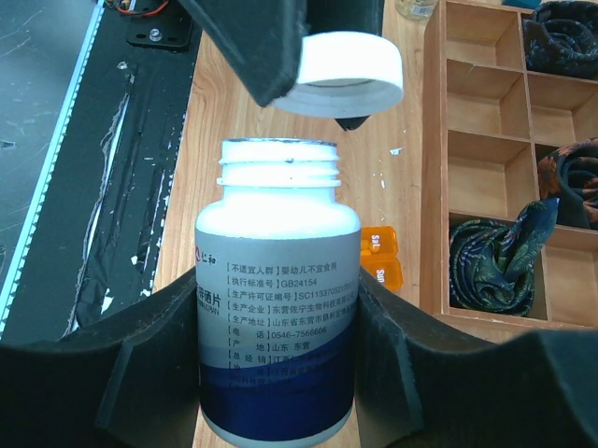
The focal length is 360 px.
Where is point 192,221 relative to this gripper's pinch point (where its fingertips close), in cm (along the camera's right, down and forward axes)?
(-9.3, -2.0, 19.9)

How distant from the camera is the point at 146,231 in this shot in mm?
342

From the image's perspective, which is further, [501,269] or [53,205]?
[53,205]

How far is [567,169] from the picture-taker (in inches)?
12.78

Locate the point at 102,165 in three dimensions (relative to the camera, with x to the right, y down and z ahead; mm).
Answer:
(-193, -56, 360)

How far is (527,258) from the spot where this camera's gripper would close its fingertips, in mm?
218

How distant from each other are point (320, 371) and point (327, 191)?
48 mm

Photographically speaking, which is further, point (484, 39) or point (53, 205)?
point (484, 39)

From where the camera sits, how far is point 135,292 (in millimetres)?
324

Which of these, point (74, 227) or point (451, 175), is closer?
point (74, 227)

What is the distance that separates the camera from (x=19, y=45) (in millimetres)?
401

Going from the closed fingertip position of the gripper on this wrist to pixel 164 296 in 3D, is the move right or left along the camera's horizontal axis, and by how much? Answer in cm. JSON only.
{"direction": "left", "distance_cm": 3.1}

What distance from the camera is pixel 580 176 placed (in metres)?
0.329

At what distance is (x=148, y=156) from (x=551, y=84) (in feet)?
1.392

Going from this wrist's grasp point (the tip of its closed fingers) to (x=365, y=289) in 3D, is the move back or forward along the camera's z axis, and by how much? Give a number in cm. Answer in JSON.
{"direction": "back", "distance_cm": 3.9}

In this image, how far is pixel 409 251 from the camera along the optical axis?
0.349m

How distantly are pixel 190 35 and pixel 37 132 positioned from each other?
194mm

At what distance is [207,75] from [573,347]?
429mm

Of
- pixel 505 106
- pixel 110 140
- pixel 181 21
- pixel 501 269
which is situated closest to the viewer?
pixel 501 269

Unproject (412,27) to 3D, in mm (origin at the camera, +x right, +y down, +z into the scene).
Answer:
(143, -240, 444)

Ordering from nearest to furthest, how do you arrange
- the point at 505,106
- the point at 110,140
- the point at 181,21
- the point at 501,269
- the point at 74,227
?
the point at 501,269 < the point at 74,227 < the point at 110,140 < the point at 505,106 < the point at 181,21

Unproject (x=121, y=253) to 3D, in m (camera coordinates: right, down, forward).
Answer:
(-0.161, 0.029, 0.334)

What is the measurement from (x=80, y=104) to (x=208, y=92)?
0.439ft

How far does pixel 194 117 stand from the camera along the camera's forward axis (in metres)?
0.386

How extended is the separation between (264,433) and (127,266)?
0.903 feet

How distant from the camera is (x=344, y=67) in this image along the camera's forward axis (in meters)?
0.090

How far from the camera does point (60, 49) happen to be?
0.402m
